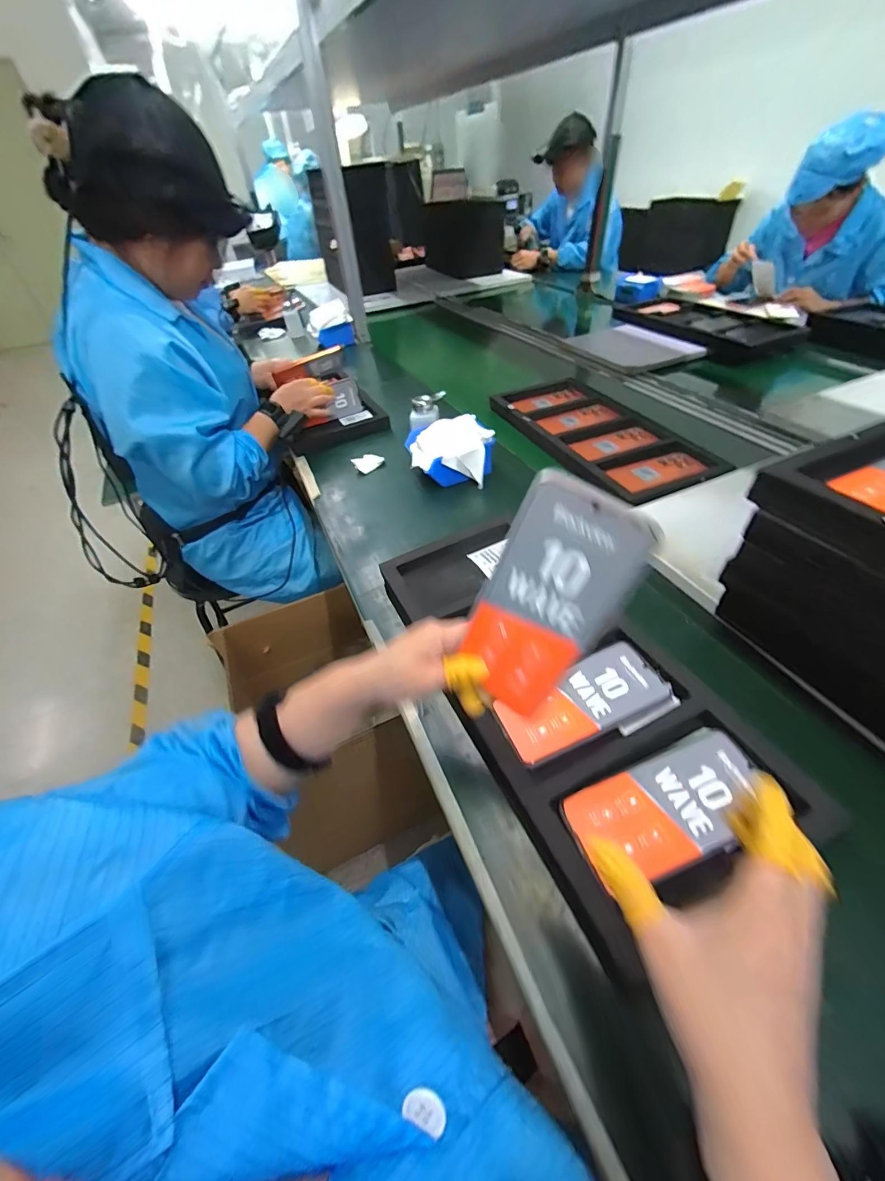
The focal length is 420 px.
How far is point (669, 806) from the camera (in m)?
0.352
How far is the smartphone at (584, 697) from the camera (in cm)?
43.0
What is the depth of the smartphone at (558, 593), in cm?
28.4
